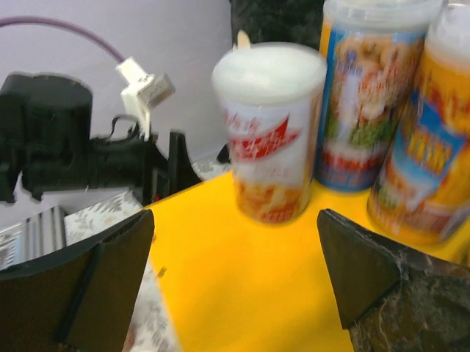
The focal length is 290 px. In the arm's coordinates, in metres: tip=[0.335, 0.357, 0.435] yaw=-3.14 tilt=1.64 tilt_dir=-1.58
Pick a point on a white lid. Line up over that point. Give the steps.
White lid: pixel (268, 73)
Where the gripper would land: (247, 279)
Gap right in the picture ~ 0.022 m
Gap up in the picture ~ 0.061 m
Picture right, in the arm's axes = (cos(yaw), sin(yaw)) = (cos(-3.14), sin(-3.14)) = (-1.000, -0.002)
Picture up, in the arm's axes = (-sin(yaw), cos(yaw)) = (0.002, -1.000)
Move = gap right * picture right + gap up * picture up = 0.022 * (-1.000, -0.002) + 0.061 * (0.002, -1.000) = (-0.022, -0.061) m
New position = tip + move = (0.335, 0.357) + (-0.022, -0.061) = (0.313, 0.296) m
Distance to move = sqrt((-0.022)**2 + (-0.061)**2) = 0.065 m
Lined up before the move (within 0.02 m)? 0.065 >= 0.02, so no
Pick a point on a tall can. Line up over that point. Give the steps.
Tall can: pixel (372, 38)
Where the gripper would land: (247, 279)
Gap right in the picture ~ 0.078 m
Gap up in the picture ~ 0.070 m
Picture right, in the arm's axes = (cos(yaw), sin(yaw)) = (cos(-3.14), sin(-3.14)) = (-1.000, -0.002)
Picture up, in the arm's axes = (-sin(yaw), cos(yaw)) = (0.002, -1.000)
Move = gap right * picture right + gap up * picture up = 0.078 * (-1.000, -0.002) + 0.070 * (0.002, -1.000) = (-0.078, -0.070) m
New position = tip + move = (0.335, 0.357) + (-0.078, -0.070) = (0.257, 0.287) m
Distance to move = sqrt((-0.078)**2 + (-0.070)**2) = 0.105 m
Lined up before the move (within 0.02 m)? 0.105 >= 0.02, so no
